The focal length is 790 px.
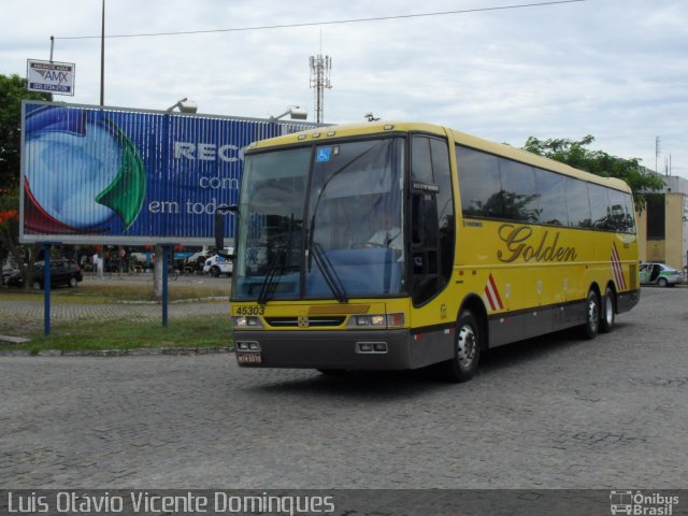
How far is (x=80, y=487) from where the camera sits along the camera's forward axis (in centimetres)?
557

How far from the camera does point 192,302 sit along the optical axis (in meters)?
27.5

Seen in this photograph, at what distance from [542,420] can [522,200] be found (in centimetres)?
542

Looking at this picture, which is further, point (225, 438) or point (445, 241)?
point (445, 241)

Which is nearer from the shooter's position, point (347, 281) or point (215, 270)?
point (347, 281)

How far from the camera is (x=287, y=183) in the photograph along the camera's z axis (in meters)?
9.49

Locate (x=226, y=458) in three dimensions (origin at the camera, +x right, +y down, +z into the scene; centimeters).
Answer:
(-94, 160, 631)

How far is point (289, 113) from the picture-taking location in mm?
19188

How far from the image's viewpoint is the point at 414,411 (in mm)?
8297

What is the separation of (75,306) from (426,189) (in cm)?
1953

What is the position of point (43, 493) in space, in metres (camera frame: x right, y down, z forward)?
(-2.06, 1.62, 5.42)

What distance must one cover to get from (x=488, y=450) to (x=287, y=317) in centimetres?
333

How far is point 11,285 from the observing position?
41781 millimetres

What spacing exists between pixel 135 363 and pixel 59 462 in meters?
6.87

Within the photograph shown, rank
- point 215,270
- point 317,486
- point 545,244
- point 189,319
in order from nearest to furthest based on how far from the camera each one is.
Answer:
point 317,486 → point 545,244 → point 189,319 → point 215,270

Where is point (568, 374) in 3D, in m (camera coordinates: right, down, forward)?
(3.08, 1.60, 10.86)

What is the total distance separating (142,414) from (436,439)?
10.5 feet

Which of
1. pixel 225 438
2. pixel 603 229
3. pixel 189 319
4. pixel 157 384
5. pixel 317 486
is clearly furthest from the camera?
pixel 189 319

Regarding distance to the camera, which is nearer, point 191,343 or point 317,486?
point 317,486

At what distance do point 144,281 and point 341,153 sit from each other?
4170cm

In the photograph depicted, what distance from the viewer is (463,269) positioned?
10094 mm

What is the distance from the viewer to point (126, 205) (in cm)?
1764

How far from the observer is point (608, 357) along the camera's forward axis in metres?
12.6
